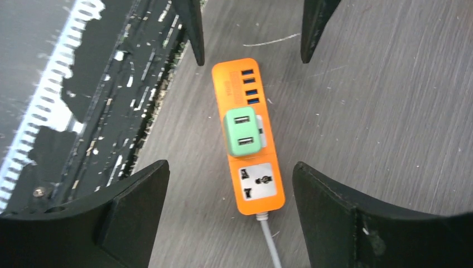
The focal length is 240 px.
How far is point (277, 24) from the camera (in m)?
0.29
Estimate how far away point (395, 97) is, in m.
0.28
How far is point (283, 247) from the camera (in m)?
0.27
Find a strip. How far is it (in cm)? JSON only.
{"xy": [250, 185], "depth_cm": 24.2}
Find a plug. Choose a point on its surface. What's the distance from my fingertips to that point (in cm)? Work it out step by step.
Where the fingertips would meet: pixel (228, 166), depth ~ 14.9 cm
Plug: pixel (242, 131), depth ~ 19.9 cm
Ahead = object depth - fingertip depth = 19.9 - 14.9 = 5.0 cm
Right of the fingertips ~ 1.1 cm
Down from the fingertips ~ -2.3 cm
Distance = sqrt(ahead**2 + right**2 + down**2) = sqrt(5.0**2 + 1.1**2 + (-2.3)**2) = 5.6 cm
